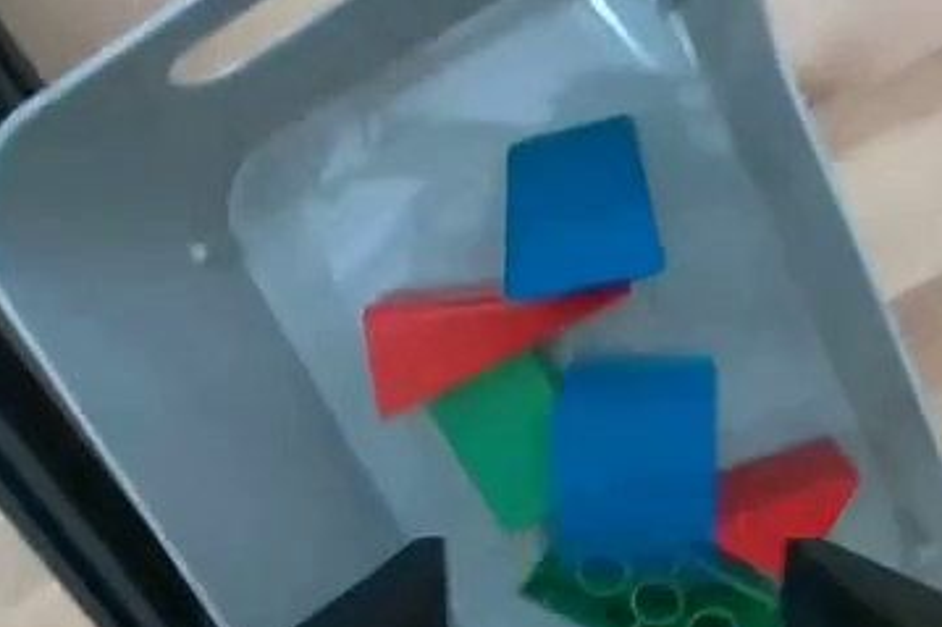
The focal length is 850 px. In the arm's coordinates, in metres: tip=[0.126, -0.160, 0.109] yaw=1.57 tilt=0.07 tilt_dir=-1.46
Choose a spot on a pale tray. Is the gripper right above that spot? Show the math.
Pale tray: at (80, 245)
Where the gripper would land: (603, 387)
Error right in the image ≈ -0.102 m
Error up in the image ≈ 0.034 m
Image right, in the arm's axes = (cos(yaw), sin(yaw)) = (cos(1.57), sin(1.57)) = (0.001, 1.000)
Image up, in the arm's axes = (-sin(yaw), cos(yaw)) = (-1.000, 0.001)
Move = error right × image right + error up × image up = -0.102 × (0.001, 1.000) + 0.034 × (-1.000, 0.001) = (-0.034, -0.102) m
Goal = tip + move = (0.126, -0.160) + (-0.034, -0.102) = (0.092, -0.262) m
Length of the move = √((-0.034)² + (-0.102)²) = 0.108 m
Lined up (within 0.02 m)? 0.108 ≥ 0.02, so no
